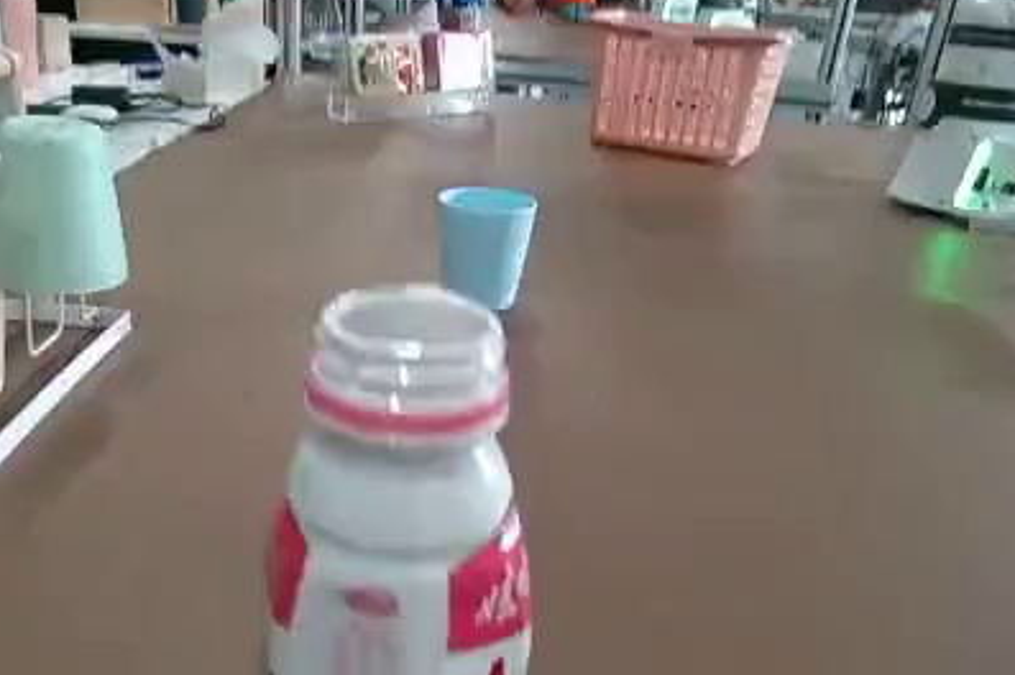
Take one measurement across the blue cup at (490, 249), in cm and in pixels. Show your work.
True span ≈ 6.7 cm
Edges: (441, 249), (527, 249)
Span in pixels = 527 − 441 = 86 px
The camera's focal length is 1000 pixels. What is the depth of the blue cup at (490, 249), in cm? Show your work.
Depth = focal length × true span ÷ span in pixels = 1000 × 6.7 ÷ 86 = 77.9 cm
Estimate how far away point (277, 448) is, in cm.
56.3
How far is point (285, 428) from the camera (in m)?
0.586
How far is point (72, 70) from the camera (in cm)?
183.5
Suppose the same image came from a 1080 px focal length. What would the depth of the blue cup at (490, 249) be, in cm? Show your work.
Depth = focal length × true span ÷ span in pixels = 1080 × 6.7 ÷ 86 = 84.1 cm
